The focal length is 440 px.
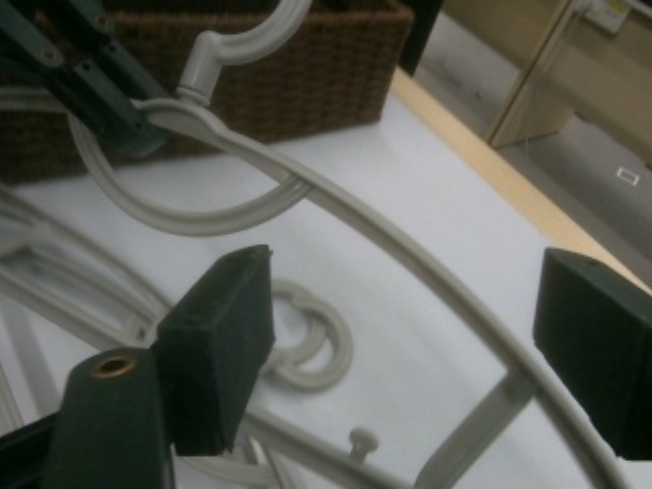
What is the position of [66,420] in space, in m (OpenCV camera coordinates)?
(-0.031, 0.021, 0.056)

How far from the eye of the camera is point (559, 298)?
0.087 m

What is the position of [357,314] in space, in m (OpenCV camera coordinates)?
(0.024, 0.052, 0.330)

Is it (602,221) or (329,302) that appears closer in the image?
(329,302)

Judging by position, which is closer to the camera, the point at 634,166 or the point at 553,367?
the point at 553,367

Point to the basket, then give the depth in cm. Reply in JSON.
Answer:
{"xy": [341, 62], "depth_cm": 42.4}

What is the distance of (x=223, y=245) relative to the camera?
1.141 ft

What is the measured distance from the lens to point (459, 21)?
6.360 ft

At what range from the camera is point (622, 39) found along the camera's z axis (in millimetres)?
1408

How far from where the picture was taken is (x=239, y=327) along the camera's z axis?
0.079m

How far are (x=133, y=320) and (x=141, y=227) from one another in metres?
0.082

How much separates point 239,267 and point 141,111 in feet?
0.429

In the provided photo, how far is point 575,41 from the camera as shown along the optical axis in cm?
154.2

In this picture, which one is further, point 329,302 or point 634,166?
point 634,166

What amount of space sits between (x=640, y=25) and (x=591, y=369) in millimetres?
1770

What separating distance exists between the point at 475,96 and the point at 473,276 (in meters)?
2.240

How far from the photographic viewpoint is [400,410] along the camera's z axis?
28.6cm

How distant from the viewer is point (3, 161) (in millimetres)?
326
